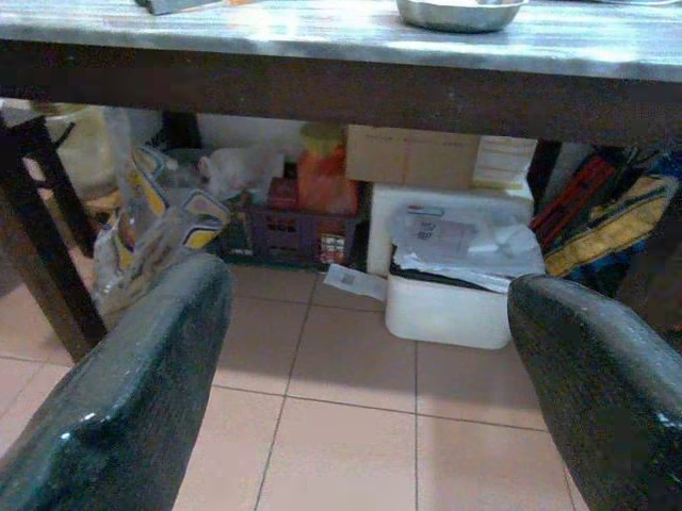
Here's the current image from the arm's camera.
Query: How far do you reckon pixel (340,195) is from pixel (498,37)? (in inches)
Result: The distance is about 26.3 inches.
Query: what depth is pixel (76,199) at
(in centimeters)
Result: The depth is 113.0 centimeters.
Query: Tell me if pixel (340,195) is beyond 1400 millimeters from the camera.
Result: no
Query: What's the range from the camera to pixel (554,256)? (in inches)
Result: Approximately 40.0 inches.
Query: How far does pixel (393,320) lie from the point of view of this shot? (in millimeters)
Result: 1017 millimeters, roughly.
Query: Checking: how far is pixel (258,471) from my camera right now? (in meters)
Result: The depth is 0.810 meters.
